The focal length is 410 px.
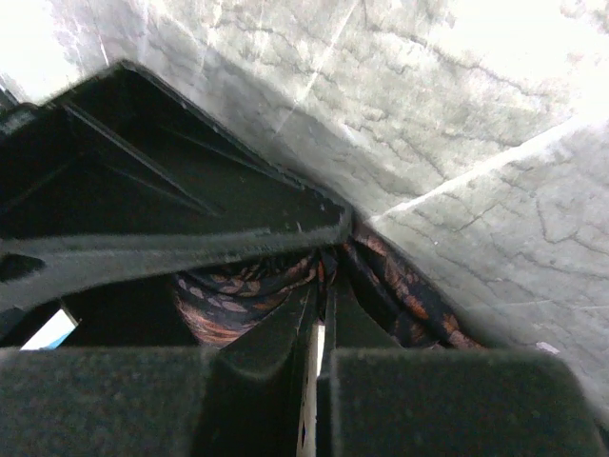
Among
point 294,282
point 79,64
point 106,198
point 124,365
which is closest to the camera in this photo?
point 124,365

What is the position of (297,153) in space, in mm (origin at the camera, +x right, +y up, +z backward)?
(-2, 23, -130)

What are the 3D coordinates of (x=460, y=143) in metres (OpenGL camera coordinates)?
(0.032, 0.018, -0.083)

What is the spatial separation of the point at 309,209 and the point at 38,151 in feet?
0.229

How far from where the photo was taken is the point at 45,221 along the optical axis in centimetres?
10.4

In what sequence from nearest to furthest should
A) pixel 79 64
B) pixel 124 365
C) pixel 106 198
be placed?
pixel 124 365
pixel 106 198
pixel 79 64

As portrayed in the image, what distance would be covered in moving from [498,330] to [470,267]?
22 mm

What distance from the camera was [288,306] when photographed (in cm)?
10.6

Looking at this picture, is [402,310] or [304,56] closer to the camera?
[304,56]

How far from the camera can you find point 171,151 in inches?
4.96

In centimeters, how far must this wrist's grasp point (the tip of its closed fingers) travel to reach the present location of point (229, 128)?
6.5

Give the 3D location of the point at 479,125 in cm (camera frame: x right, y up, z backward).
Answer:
(3.4, 2.0, -7.8)

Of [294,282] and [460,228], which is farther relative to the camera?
[294,282]

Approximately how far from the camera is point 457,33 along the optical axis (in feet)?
0.232

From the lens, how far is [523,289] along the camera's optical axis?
0.093 m

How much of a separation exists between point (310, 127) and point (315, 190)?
0.019 meters

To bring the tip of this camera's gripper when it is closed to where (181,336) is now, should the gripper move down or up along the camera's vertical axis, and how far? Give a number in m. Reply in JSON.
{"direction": "down", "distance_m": 0.021}

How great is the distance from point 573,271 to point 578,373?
1.29 inches

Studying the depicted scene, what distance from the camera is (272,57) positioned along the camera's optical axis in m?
0.112

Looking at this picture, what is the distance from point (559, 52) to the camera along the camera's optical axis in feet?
0.197

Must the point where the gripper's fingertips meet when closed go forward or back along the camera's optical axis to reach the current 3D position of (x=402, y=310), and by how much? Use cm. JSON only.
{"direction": "back", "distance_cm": 2.5}

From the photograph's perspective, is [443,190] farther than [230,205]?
No

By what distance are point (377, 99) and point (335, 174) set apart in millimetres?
32

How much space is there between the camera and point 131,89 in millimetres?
127

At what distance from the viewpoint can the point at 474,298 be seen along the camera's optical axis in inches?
4.23

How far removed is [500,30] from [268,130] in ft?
0.269

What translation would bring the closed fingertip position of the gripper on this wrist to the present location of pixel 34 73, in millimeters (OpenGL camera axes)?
(-212, 136, -181)
